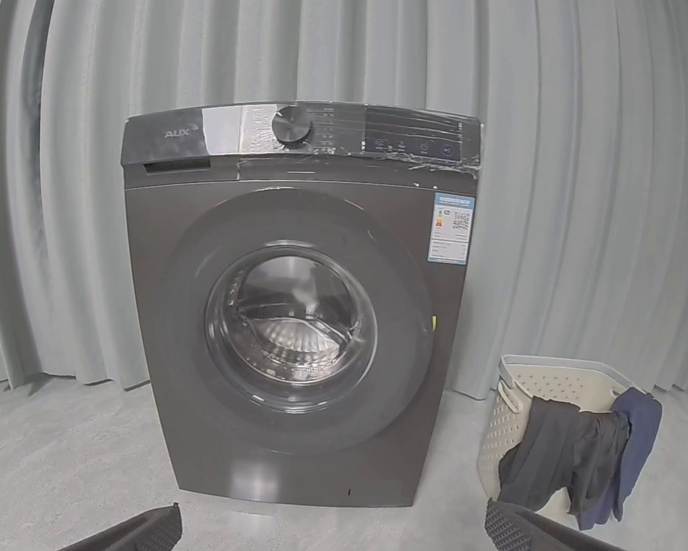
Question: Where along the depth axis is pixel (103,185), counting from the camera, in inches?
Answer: 37.3

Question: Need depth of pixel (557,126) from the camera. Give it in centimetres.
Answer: 100.7

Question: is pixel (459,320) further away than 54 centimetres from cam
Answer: Yep.

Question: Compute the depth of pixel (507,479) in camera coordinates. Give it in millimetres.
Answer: 546

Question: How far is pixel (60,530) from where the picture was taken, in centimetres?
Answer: 43.8

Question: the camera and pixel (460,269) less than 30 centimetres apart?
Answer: Nope.

